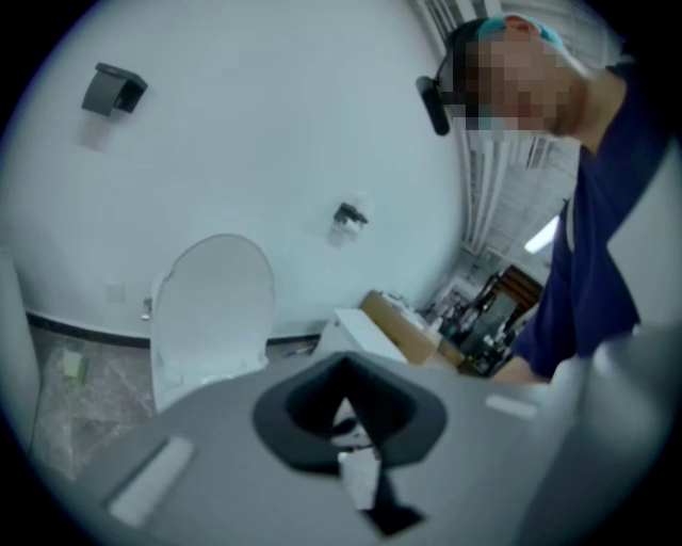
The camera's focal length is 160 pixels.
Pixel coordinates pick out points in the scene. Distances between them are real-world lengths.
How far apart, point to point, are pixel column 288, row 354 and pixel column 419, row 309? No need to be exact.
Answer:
Roughly 13 feet
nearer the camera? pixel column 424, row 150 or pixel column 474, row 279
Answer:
Pixel column 424, row 150
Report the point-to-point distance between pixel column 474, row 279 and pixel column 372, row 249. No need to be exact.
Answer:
Roughly 16 feet
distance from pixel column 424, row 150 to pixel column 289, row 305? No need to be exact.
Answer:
Roughly 5 feet
